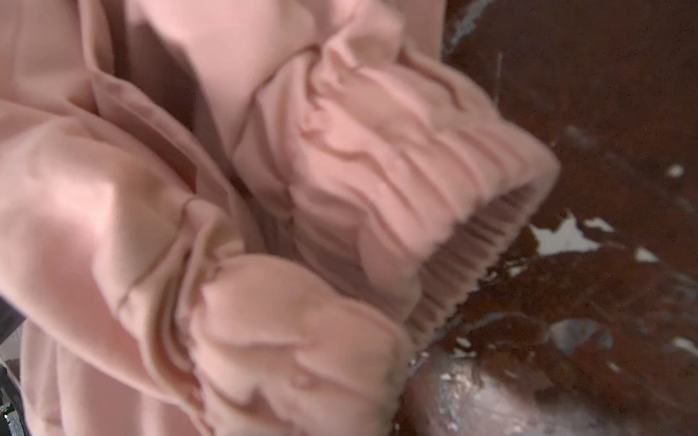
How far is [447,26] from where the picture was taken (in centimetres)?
9.3

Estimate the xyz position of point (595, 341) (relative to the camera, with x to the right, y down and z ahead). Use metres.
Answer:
(0.058, 0.027, 0.097)

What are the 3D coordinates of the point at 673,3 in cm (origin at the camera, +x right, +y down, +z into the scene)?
(6.3, -4.0, 7.7)

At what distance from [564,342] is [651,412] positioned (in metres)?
0.020

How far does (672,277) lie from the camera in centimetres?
8.8

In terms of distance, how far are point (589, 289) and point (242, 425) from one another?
0.085m

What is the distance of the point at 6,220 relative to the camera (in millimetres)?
54

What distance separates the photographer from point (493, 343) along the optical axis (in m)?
0.108

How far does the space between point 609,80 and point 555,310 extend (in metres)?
0.053

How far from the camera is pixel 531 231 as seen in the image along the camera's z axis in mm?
97

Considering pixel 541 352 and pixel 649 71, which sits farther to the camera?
pixel 541 352

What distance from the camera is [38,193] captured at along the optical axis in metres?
0.054

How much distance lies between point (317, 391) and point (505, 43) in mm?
86

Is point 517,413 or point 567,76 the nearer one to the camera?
point 567,76

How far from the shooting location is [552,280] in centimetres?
9.8

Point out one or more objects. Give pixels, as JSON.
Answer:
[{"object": "gathered waistband", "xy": [394, 195]}]

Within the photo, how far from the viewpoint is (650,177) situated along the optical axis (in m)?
0.085
